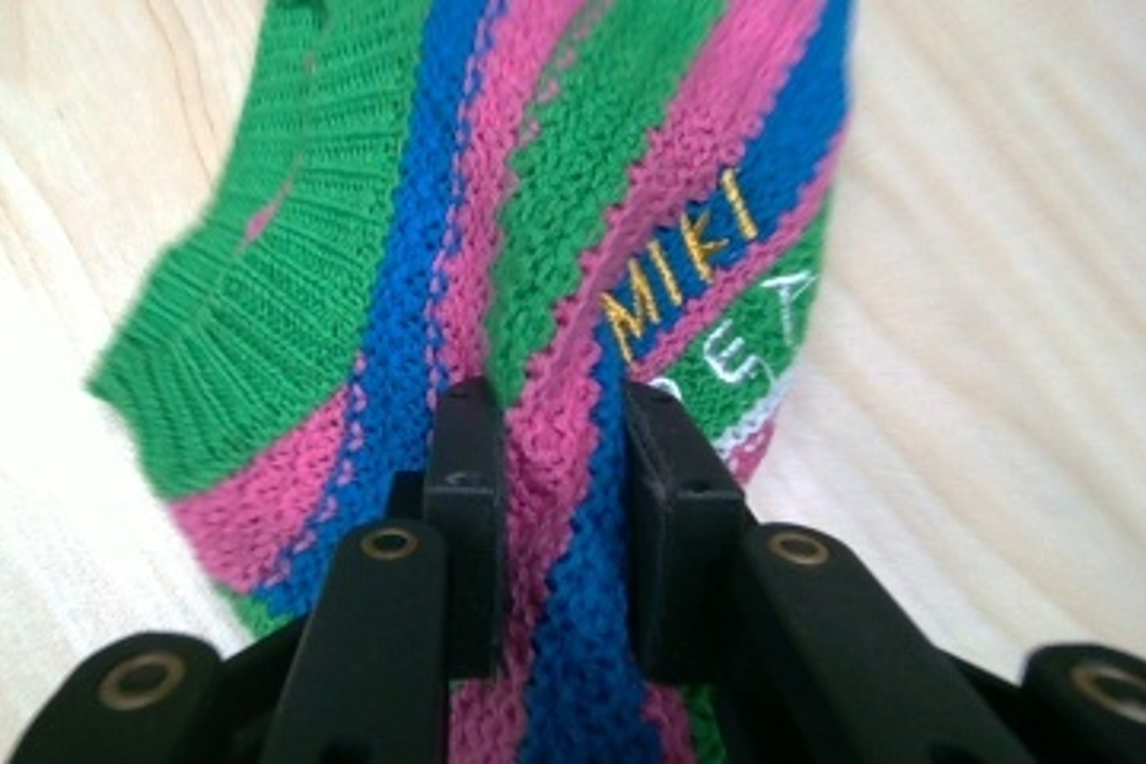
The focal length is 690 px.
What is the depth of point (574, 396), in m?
0.089
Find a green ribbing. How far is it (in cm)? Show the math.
Pixel: (635, 55)
Opposite edges: (517, 153), (610, 202)
Size in the image = √((610 − 517)² + (202 − 153)²) = 105 px
Real size ≈ 1.4 cm
Distance = focal length × real size / size in the image = 690 × 1.4 / 105 = 9.2 cm
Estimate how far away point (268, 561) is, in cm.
9.3
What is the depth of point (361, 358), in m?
0.096
